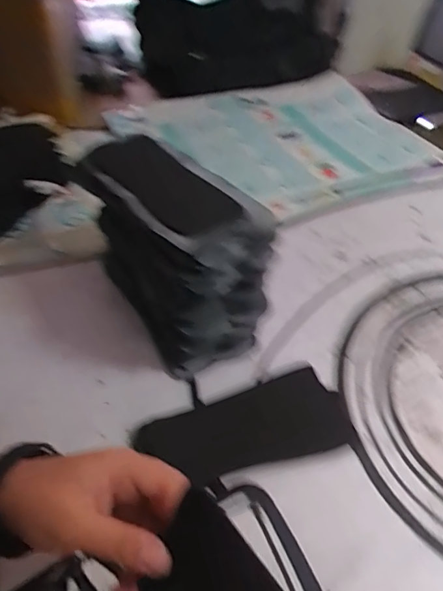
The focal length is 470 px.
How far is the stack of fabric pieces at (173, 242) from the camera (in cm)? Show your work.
Opposite edges: (113, 140), (247, 351)
True size ≈ 27.0 cm
Size in the image = √((247 − 113)² + (351 − 140)²) = 250 px
Distance = focal length × true size ÷ size in the image = 470 × 27.0 ÷ 250 = 50.8 cm
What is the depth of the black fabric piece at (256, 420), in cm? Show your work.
Opposite edges: (159, 458), (339, 394)
True size ≈ 18.0 cm
Size in the image = √((339 − 159)² + (458 − 394)²) = 191 px
Distance = focal length × true size ÷ size in the image = 470 × 18.0 ÷ 191 = 44.3 cm
